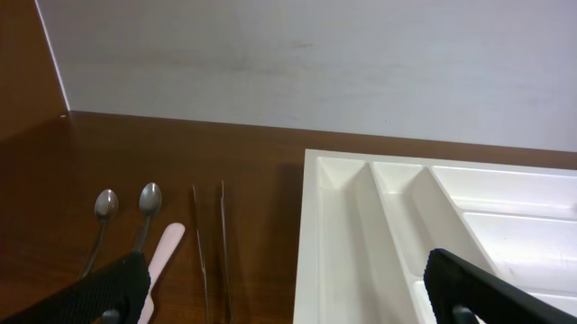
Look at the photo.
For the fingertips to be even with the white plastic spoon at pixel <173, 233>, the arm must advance 19.2 centimetres.
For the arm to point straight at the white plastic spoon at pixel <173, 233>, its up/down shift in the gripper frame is 14.7 centimetres down.
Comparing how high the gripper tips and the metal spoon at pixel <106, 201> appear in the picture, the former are lower.
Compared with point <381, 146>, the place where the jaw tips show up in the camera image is lower.
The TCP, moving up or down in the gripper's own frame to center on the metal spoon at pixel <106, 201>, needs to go 13.0 centimetres down.
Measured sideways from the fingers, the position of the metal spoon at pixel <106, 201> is 22.8 centimetres to the left.
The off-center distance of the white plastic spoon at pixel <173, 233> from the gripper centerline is 13.3 centimetres to the left.
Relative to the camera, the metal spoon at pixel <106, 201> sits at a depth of 36.2 centimetres.
